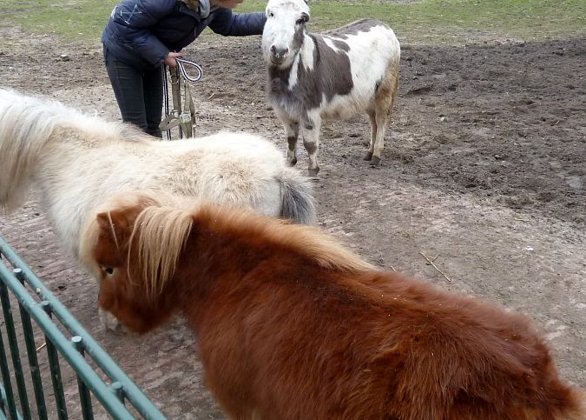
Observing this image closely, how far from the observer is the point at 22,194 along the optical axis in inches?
164

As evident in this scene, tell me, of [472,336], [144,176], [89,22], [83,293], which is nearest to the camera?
[472,336]

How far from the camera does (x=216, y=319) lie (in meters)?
2.40

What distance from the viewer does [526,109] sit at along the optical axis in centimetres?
830

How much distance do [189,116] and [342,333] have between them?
12.3ft

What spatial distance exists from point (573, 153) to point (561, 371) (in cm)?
400

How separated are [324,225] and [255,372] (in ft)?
10.7

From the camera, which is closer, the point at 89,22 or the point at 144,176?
the point at 144,176

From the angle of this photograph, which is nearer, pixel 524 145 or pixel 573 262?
pixel 573 262

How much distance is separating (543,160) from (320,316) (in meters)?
5.40

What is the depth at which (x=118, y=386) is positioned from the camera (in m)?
0.97

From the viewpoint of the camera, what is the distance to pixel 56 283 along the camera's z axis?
450 cm

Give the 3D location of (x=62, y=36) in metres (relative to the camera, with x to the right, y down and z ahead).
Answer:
(-5.44, -4.07, 13.92)

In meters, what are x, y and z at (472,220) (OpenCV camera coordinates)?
(1.67, 0.10, 5.45)

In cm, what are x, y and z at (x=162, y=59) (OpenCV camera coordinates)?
(-104, -120, 472)

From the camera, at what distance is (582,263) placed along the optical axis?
183 inches

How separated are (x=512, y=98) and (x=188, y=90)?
5.49m

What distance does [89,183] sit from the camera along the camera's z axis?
3626mm

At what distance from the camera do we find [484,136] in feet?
24.4

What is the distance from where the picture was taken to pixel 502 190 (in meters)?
6.03

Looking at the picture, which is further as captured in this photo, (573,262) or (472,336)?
(573,262)

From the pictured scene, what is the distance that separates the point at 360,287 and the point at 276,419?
587 mm

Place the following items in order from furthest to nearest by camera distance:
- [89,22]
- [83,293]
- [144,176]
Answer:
[89,22]
[83,293]
[144,176]
